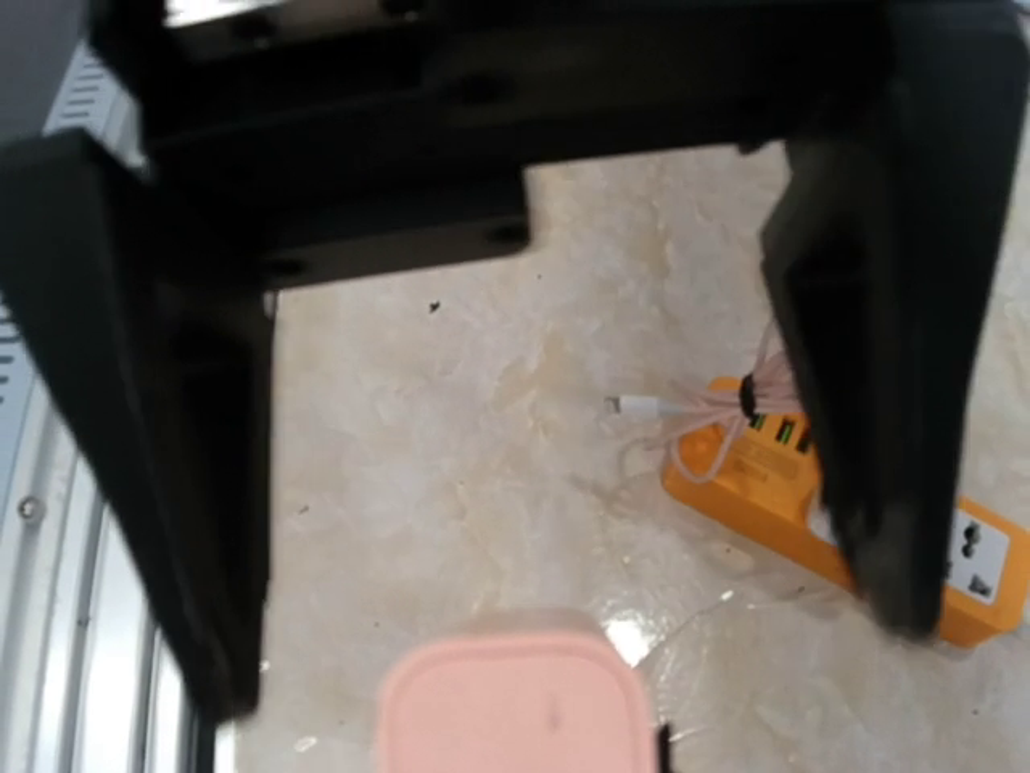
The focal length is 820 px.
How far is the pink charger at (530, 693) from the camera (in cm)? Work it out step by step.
Actual span: about 2.4 cm
Opposite edges: (382, 693), (644, 693)
Apparent span = 644 - 382 = 262 px
Distance = focal length * actual span / apparent span = 820 * 2.4 / 262 = 7.5 cm
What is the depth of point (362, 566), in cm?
32.2
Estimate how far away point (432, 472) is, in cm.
34.2
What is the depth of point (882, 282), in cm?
9.9
